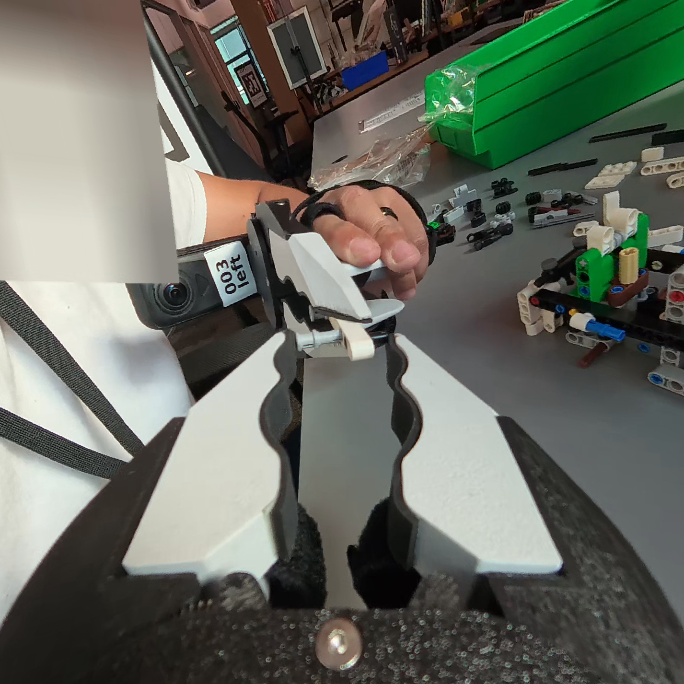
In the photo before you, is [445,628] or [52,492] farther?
[52,492]

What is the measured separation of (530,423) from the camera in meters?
0.19

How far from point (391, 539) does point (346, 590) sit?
0.11m

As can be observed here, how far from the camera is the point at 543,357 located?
0.721 ft

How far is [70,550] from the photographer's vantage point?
6.2cm

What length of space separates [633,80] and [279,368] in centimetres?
55.4

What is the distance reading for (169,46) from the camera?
4893mm

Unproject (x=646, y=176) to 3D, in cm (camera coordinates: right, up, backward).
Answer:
(25.0, 13.2, -32.8)

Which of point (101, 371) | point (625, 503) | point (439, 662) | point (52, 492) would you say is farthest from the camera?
point (101, 371)

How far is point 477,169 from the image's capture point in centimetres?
51.4

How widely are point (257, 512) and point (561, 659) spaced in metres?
0.05

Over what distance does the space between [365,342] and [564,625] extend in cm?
10.0

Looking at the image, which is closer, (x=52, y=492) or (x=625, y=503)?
(x=625, y=503)

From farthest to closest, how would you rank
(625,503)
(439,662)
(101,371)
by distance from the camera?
(101,371), (625,503), (439,662)

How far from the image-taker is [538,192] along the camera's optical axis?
1.216 ft

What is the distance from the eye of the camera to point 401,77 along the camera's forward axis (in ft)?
4.98

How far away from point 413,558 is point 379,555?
0.11 m

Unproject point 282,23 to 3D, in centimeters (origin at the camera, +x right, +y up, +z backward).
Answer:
(-32.7, 174.0, -232.4)

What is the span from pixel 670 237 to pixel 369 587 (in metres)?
0.27

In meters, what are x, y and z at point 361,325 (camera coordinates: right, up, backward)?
(0.008, 0.005, -0.151)

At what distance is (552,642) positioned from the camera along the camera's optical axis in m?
0.05

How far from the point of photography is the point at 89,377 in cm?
25.6

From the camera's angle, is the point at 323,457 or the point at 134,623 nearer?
the point at 134,623
